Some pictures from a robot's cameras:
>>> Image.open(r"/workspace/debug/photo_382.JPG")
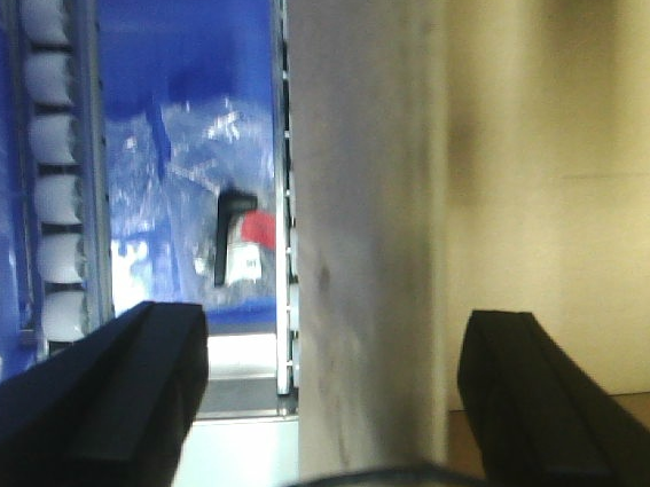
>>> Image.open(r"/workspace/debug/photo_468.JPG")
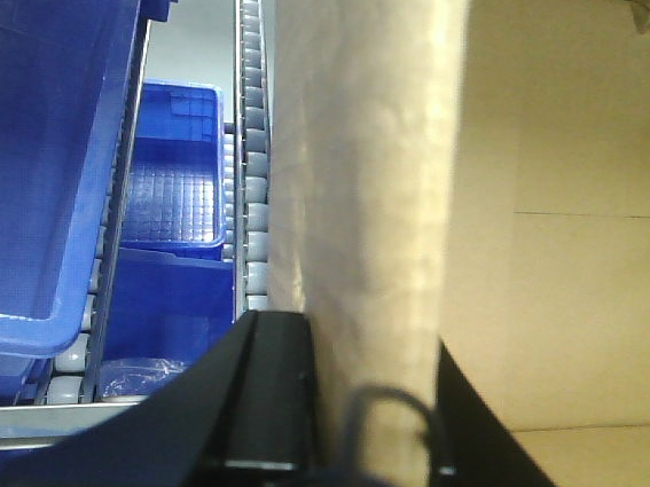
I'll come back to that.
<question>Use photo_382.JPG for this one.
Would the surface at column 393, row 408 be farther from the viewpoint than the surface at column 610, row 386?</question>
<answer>No.</answer>
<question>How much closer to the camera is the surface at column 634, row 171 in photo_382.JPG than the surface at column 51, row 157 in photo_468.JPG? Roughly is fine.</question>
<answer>228 mm.</answer>
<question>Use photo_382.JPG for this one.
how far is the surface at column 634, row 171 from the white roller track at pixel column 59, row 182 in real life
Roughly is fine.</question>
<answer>335 mm.</answer>
